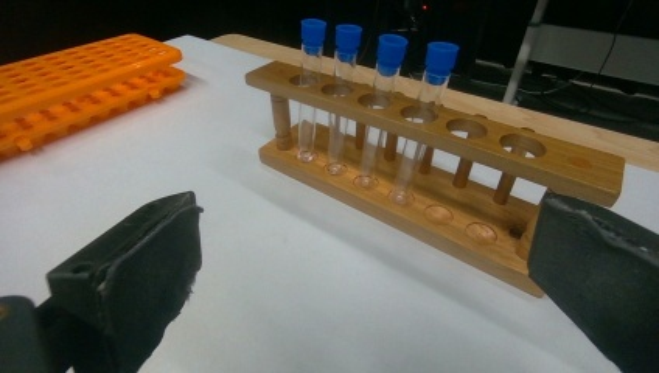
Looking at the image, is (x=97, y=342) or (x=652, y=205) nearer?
(x=97, y=342)

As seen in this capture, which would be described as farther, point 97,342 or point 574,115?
point 574,115

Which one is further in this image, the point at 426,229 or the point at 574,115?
the point at 574,115

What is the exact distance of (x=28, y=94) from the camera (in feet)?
1.082

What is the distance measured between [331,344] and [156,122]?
0.315 m

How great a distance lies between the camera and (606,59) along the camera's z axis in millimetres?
1284

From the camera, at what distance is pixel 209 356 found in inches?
7.19

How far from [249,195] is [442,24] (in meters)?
1.933

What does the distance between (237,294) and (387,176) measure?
143 mm

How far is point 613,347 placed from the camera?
6.6 centimetres

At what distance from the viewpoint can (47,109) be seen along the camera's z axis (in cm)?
35.7

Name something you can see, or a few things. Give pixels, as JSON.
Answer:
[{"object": "wooden rack", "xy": [435, 167]}]

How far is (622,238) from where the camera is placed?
0.211ft

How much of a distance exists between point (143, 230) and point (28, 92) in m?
0.385

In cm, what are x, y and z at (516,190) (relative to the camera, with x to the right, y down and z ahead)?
(15.5, 0.4, 27.7)

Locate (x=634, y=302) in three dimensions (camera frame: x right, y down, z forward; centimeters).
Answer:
(5.6, 2.1, 6.1)

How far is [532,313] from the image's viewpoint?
196 millimetres

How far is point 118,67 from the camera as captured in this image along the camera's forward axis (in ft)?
1.223
